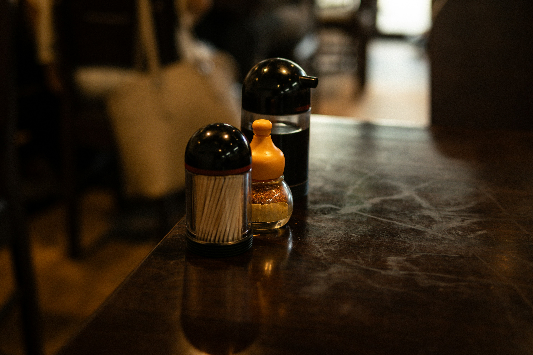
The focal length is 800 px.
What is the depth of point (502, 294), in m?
0.520
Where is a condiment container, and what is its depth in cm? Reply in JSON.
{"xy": [284, 113], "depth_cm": 62.1}
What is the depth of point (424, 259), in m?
0.558
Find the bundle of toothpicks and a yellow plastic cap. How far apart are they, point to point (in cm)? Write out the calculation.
Bundle of toothpicks: pixel (218, 208), depth ≈ 55.0 cm
Yellow plastic cap: pixel (265, 153), depth ≈ 58.6 cm
Gap across the image ≈ 5.0 cm
Depth gap = 58.6 - 55.0 = 3.6 cm
Distance = sqrt(gap across the image^2 + depth gap^2) = sqrt(5.0^2 + 3.6^2) = 6.2 cm
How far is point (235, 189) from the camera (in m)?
0.549
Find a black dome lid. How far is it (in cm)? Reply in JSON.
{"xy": [277, 88], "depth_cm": 61.4}
